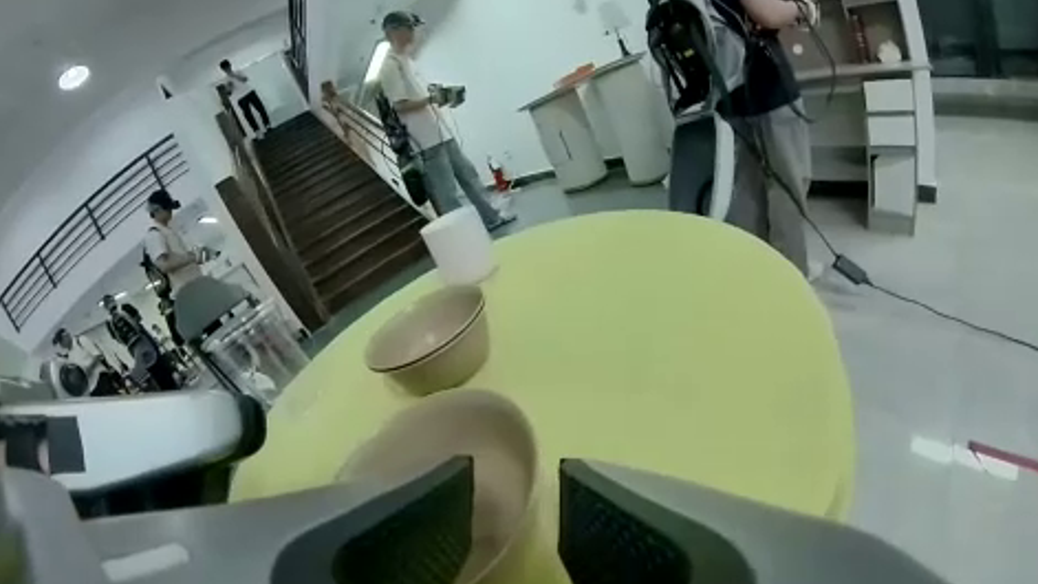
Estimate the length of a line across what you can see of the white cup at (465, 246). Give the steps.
Real size ≈ 8.1 cm
Endpoints: (435, 261), (489, 235)
Apparent size = √((489 − 435)² + (261 − 235)²) = 60 px
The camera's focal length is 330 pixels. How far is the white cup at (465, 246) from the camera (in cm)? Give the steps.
Distance from the camera = focal length × real size / apparent size = 330 × 8.1 / 60 = 44.5 cm
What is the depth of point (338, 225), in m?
3.070
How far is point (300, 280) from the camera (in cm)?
232.1
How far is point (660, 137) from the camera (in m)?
1.832
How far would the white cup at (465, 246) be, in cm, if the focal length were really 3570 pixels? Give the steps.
Distance from the camera = focal length × real size / apparent size = 3570 × 8.1 / 60 = 481.9 cm
